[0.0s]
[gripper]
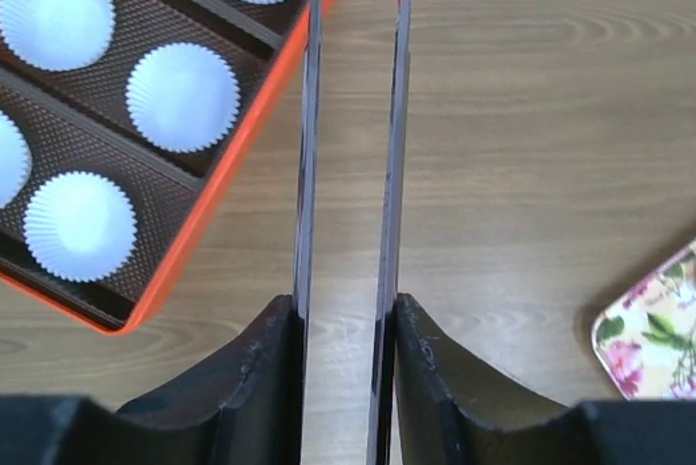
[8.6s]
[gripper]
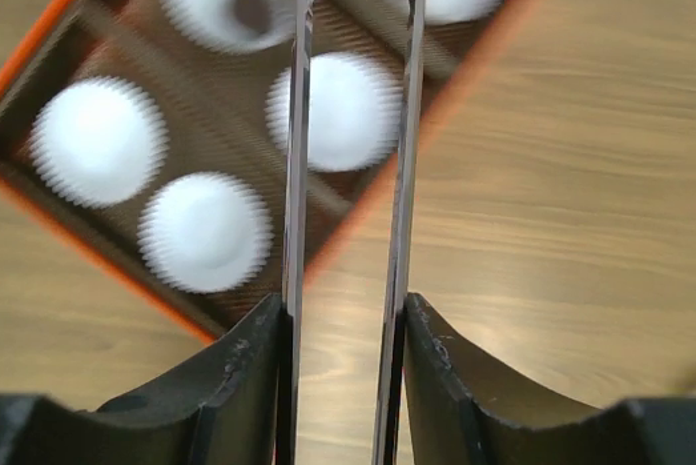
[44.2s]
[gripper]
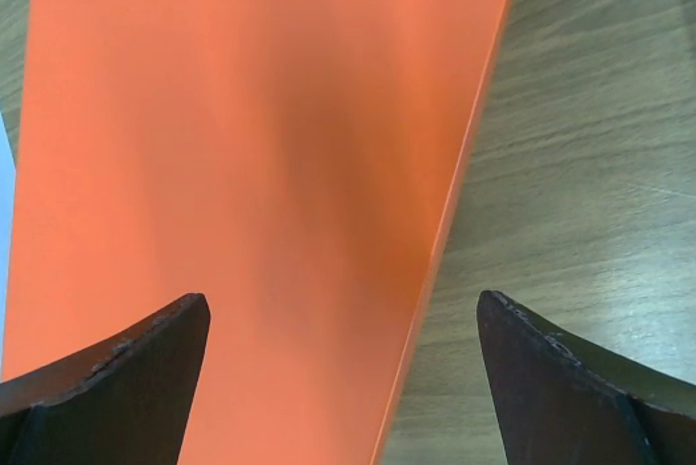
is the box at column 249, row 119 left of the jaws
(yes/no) yes
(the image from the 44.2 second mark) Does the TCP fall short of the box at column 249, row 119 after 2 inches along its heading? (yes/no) yes
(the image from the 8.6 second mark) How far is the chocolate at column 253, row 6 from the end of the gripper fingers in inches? Around 9.4 inches to the chocolate at column 253, row 6.
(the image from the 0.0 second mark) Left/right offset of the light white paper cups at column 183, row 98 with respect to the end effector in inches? Best guess: 4.1 inches left.
